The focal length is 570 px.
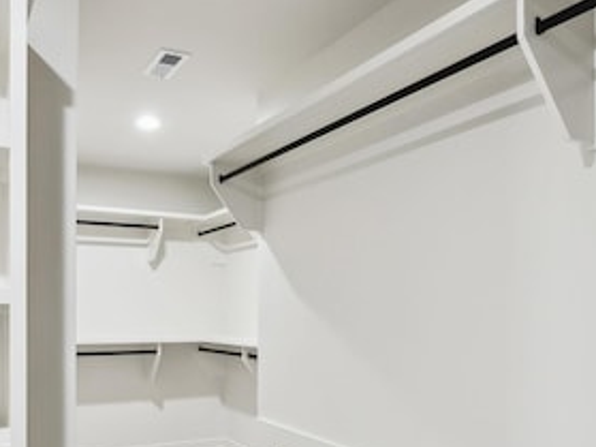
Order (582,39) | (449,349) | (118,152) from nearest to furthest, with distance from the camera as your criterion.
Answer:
(582,39)
(449,349)
(118,152)

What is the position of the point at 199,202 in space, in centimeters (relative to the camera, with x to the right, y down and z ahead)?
(-97, -18, 548)

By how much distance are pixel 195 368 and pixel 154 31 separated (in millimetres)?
3287

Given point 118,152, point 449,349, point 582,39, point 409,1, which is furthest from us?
point 118,152

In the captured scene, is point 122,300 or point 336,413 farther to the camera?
point 122,300

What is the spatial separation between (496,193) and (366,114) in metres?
0.57

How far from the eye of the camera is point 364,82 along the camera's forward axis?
2111 millimetres

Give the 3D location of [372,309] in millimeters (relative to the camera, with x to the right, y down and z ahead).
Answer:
(297, 369, 2417)

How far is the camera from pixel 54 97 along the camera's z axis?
178 centimetres

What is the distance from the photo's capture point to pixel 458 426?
1.97 meters

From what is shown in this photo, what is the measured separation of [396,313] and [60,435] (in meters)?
1.34

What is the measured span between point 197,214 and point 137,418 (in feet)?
6.37

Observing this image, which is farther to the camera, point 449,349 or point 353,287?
point 353,287

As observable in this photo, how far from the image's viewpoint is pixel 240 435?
16.0 feet

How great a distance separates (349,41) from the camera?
109 inches

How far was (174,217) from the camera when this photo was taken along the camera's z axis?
4.82m

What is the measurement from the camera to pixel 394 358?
2281 millimetres

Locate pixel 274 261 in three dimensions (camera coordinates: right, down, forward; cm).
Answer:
(-14, 22, 309)

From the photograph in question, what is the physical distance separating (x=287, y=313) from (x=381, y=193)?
85 cm

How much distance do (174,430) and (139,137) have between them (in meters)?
2.58

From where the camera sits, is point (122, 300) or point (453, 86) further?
point (122, 300)

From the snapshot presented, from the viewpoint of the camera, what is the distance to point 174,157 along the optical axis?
15.7 feet

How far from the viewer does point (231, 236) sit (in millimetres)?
5172
